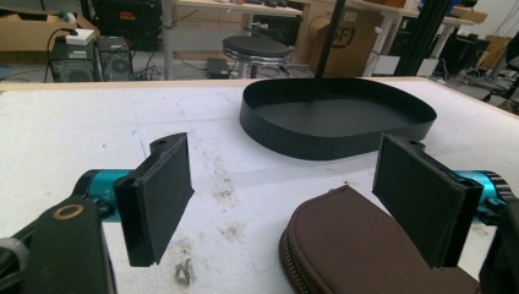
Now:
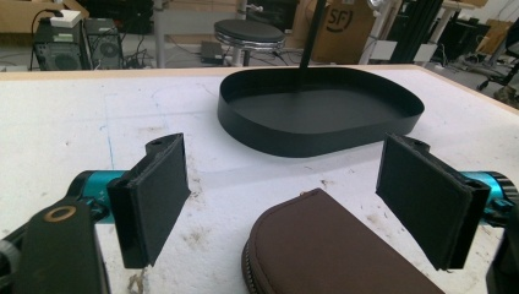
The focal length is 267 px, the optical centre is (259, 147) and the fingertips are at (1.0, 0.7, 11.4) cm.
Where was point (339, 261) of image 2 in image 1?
[374, 250]
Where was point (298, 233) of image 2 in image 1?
[333, 224]
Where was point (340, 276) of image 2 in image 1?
[377, 262]
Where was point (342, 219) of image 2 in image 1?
[372, 213]
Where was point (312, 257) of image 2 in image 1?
[349, 246]
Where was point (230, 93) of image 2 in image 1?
[253, 101]
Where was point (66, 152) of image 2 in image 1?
[104, 154]
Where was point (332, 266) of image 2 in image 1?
[368, 254]
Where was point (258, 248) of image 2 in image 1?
[299, 236]
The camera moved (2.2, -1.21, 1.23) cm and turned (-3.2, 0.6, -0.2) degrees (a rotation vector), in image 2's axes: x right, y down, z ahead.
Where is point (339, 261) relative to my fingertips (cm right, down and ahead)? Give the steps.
Match in image 1: (374, 250)
Lens distortion: small
Corrected for the turn = (374, 250) rotated by (3.2, -0.6, 0.2) degrees = (368, 233)
Disparity in x = 368 - 339 = 29 px
Pixels from centre = 368 - 259 = 109 px
Depth = (focal length * move right - pixels from centre * move ahead) / disparity = (267 * 2.2 - 109 * 1.23) / 29 = (587.4 - 134.07) / 29 = 453.33 / 29 = 15.6 cm
Right of the camera = (x - centre x) * depth / focal length = (339 - 259) * 15.6 / 267 = 4.7 cm
Down from the camera = (y - centre y) * depth / focal length = (261 - 147) * 15.6 / 267 = 6.7 cm
Offset = (right, down, depth) - fingertips = (4.7, 6.7, 15.6) - (1.0, 0.7, 11.4) = (3.7, 6.0, 4.2) cm
Would the fingertips close on that exact spot? no
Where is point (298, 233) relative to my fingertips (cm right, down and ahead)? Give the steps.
Match in image 1: (333, 224)
Lens distortion: small
Corrected for the turn = (333, 224) rotated by (3.2, -0.6, 0.2) degrees = (329, 208)
Disparity in x = 329 - 298 = 31 px
Pixels from centre = 329 - 259 = 70 px
Depth = (focal length * move right - pixels from centre * move ahead) / disparity = (267 * 2.2 - 70 * 1.23) / 31 = (587.4 - 86.1) / 31 = 501.3 / 31 = 16.2 cm
Right of the camera = (x - centre x) * depth / focal length = (298 - 259) * 16.2 / 267 = 2.4 cm
Down from the camera = (y - centre y) * depth / focal length = (233 - 147) * 16.2 / 267 = 5.2 cm
Offset = (right, down, depth) - fingertips = (2.4, 5.2, 16.2) - (1.0, 0.7, 11.4) = (1.4, 4.5, 4.8) cm
Would the fingertips close on that exact spot? no
